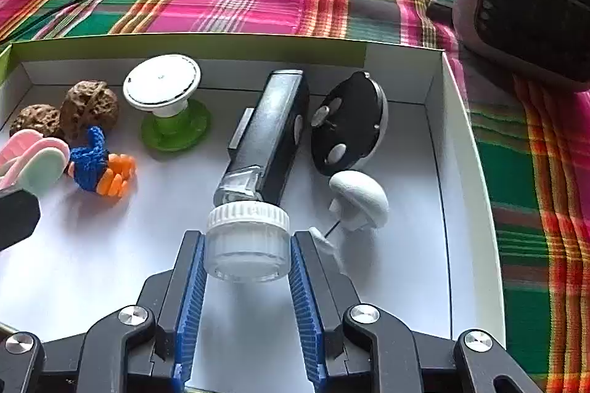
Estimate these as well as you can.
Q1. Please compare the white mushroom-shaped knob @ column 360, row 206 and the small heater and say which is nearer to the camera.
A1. white mushroom-shaped knob

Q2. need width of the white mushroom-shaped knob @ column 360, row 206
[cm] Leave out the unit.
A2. 2.0

